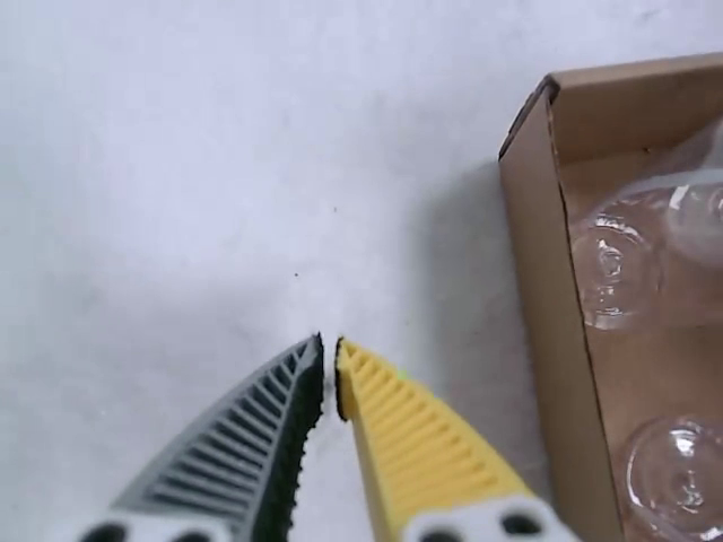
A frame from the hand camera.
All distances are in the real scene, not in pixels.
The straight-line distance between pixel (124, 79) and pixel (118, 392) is one hundred seven millimetres.
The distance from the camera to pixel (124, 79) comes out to one hundred eighty millimetres.
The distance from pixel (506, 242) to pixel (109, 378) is one hundred thirty-six millimetres.
